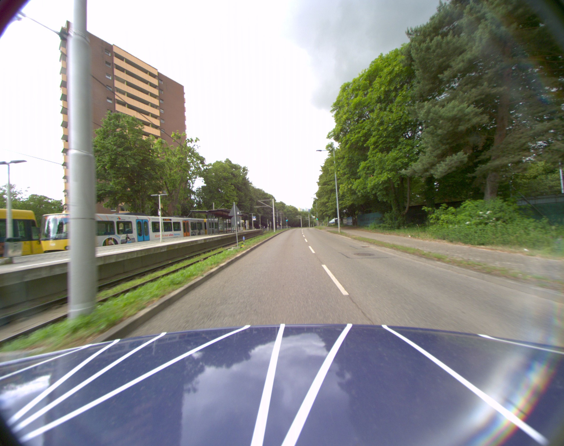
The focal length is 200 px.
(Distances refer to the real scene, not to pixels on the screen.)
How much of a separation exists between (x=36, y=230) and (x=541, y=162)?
25.0 meters

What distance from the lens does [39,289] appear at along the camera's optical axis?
6473 mm

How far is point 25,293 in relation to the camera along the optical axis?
615 centimetres

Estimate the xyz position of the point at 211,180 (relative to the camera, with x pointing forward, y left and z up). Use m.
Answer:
(48.23, 17.37, 10.83)

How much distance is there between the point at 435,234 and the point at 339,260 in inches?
321

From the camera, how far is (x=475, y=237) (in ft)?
29.1

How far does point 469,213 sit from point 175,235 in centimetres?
2601

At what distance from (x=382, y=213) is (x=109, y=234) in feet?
85.2

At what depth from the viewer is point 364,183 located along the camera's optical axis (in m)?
16.6

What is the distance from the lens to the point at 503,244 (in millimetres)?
7738

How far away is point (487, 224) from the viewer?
8.85 m

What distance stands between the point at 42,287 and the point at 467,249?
16087 mm

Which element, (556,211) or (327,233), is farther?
(327,233)

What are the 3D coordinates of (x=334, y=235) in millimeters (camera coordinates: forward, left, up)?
(21989, -5706, -1168)

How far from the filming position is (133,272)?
1020 centimetres

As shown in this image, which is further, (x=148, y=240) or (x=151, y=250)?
(x=148, y=240)

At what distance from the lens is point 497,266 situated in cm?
590

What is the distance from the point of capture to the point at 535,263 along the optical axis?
5.86 meters

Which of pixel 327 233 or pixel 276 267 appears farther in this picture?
pixel 327 233

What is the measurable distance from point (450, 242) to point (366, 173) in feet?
27.3

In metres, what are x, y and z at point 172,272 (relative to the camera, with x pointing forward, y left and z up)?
(9.80, 5.47, -2.35)

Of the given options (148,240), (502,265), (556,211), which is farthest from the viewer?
(148,240)

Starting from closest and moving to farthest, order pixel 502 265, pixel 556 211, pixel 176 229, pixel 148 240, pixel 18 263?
pixel 502 265
pixel 18 263
pixel 556 211
pixel 148 240
pixel 176 229
